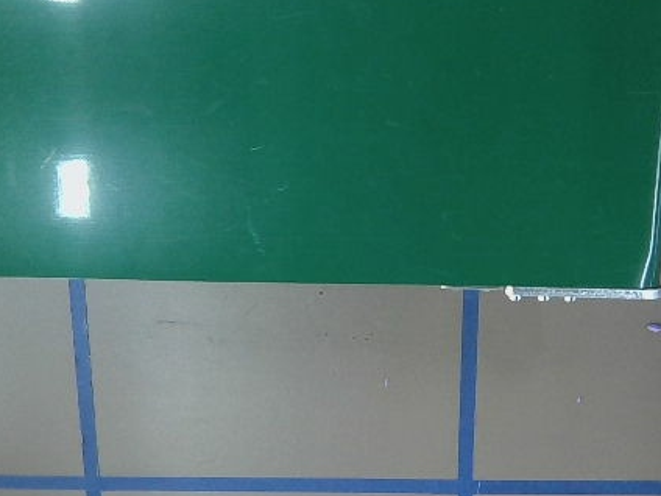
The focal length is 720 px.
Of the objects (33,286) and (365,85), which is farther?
(33,286)

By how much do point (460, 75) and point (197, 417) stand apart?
0.902 ft

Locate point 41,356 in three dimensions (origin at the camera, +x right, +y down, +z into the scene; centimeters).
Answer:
(-18.5, 7.0, 47.3)

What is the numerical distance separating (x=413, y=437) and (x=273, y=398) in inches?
3.72

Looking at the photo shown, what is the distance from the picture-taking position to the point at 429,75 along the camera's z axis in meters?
0.35

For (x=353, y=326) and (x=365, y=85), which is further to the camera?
(x=353, y=326)

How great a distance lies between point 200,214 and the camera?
0.37m

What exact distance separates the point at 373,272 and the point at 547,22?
14.9 cm

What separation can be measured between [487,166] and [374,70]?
73 millimetres

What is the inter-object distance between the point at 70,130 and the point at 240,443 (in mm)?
226

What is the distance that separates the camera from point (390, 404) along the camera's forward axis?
0.46 metres

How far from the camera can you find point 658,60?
0.34m

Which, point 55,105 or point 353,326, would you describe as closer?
point 55,105

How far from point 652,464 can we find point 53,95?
0.42 m

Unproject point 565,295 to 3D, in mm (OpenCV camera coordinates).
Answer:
(122, 25, 368)

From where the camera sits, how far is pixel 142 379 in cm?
47.1

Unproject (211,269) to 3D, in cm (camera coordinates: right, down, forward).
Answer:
(-6.1, 1.1, 37.7)

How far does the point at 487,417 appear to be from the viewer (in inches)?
18.08

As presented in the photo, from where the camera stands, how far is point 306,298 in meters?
0.45

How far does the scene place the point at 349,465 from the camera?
47.3cm

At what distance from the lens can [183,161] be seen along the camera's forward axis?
370 mm
